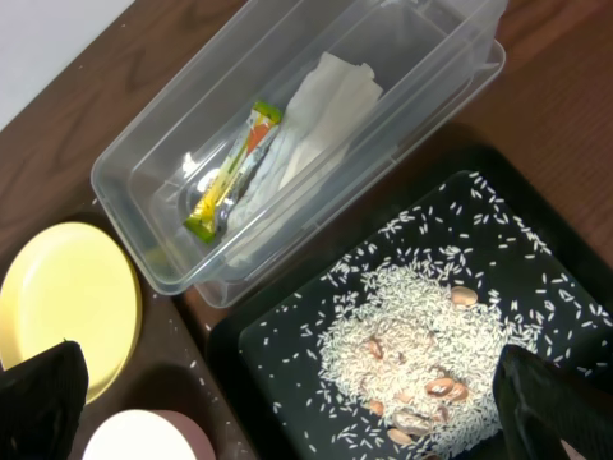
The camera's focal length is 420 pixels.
Question: Forward gap along the gripper's axis between gripper tips and the wrapper at (227, 180)?
A: 250.9 cm
B: 120.5 cm
C: 57.9 cm
D: 27.8 cm
Answer: D

Question: Are you pointing at the wrapper at (227, 180) closely enough that the miss is under 4.5 cm?
A: No
B: Yes
Answer: A

Question: Ignoring left-right and up-down, how far ahead of the fingers along the gripper's pointing direction is the black tray at (595, 275)?
A: 9.4 cm
B: 5.1 cm
C: 17.2 cm
D: 31.6 cm
Answer: C

